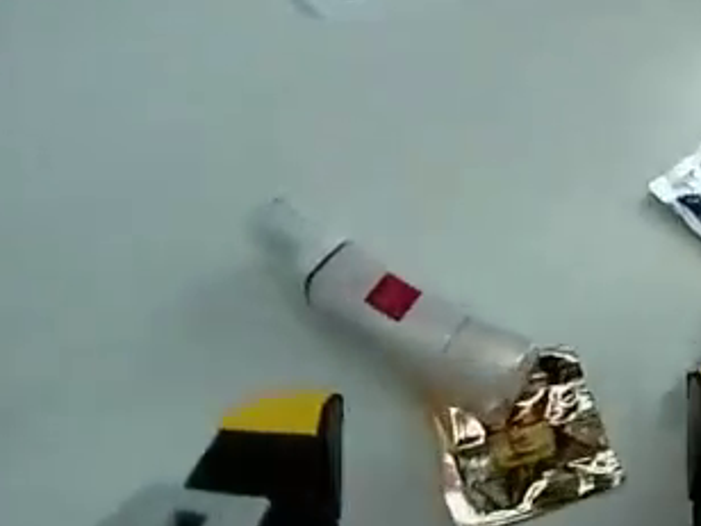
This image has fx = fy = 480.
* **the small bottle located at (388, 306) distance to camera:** 16.4 centimetres.
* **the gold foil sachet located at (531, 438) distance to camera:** 15.8 centimetres.
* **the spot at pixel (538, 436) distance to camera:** 15.8 centimetres.
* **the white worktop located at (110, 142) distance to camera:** 27.7 centimetres.
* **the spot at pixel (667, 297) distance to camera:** 18.2 centimetres.
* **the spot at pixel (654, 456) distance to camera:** 14.5 centimetres.
